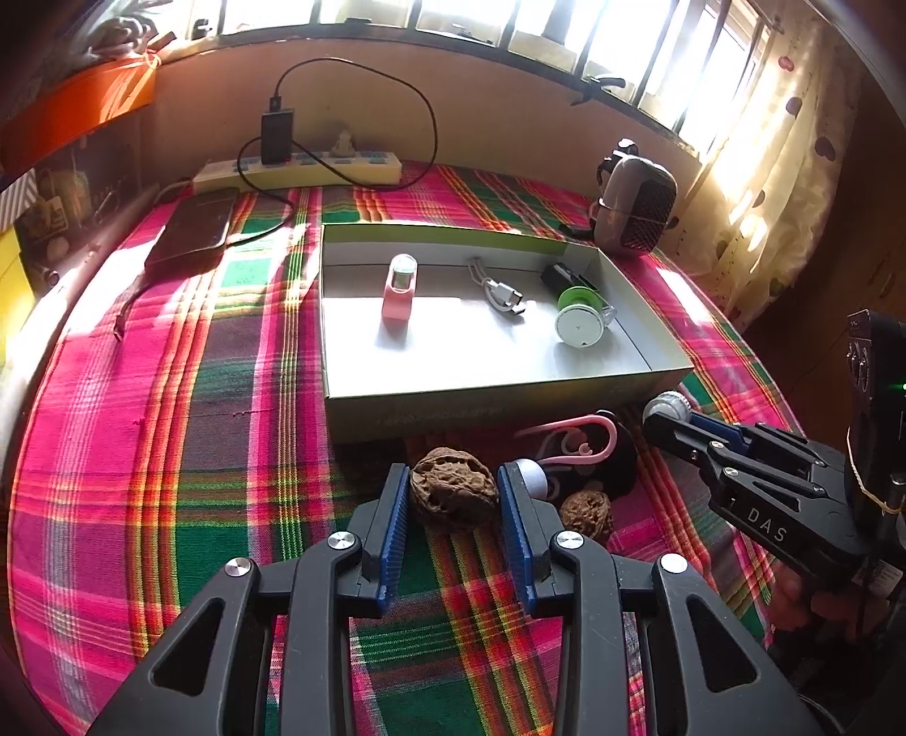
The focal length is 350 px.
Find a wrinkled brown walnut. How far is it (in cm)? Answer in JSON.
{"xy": [453, 487], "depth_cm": 10.5}
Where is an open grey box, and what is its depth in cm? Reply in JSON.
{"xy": [453, 405], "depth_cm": 15.4}
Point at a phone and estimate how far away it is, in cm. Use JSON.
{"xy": [196, 230], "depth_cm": 22.0}
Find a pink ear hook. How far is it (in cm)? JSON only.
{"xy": [611, 438], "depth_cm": 14.4}
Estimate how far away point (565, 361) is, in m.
0.228
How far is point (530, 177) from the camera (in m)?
0.528
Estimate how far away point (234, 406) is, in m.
0.153
